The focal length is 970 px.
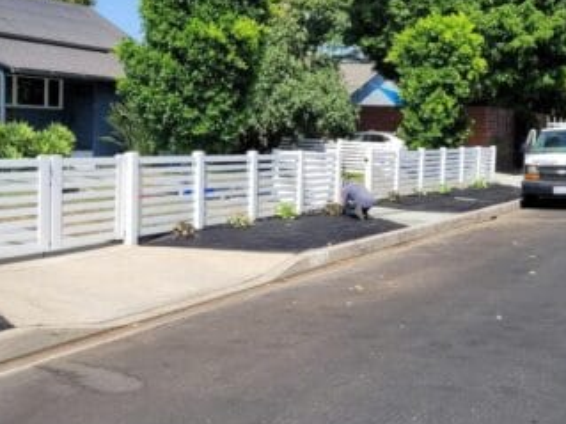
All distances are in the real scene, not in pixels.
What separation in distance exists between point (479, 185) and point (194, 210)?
14761 millimetres

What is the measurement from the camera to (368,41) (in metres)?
34.4

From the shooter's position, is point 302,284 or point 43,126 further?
point 43,126

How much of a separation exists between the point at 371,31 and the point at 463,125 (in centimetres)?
806

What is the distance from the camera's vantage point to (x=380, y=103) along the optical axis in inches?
1566

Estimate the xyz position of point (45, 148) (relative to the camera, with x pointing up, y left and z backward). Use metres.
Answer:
(1.42, 5.30, -21.65)

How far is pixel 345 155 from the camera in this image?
26.9 metres

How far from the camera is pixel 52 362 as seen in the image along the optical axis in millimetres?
7187

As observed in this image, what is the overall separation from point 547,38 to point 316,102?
853cm

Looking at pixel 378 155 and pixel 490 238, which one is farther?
pixel 378 155

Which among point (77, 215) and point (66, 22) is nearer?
point (77, 215)

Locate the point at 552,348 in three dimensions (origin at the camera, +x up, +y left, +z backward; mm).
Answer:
(-1079, -2129, -7713)

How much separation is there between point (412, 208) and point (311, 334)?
39.6ft

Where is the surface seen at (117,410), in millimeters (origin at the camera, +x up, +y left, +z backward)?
(-1212, 1006, -5919)

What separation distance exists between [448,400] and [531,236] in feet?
34.8

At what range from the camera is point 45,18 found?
3091cm

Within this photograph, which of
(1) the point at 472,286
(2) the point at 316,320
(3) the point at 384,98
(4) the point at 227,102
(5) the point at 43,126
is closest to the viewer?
(2) the point at 316,320

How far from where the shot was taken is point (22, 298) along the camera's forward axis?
29.1 feet

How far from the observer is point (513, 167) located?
3845 centimetres

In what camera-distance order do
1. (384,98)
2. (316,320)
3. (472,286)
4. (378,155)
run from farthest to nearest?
(384,98), (378,155), (472,286), (316,320)

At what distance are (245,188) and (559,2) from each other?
70.1ft

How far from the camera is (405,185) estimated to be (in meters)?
22.7

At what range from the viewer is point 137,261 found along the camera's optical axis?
11.3 m
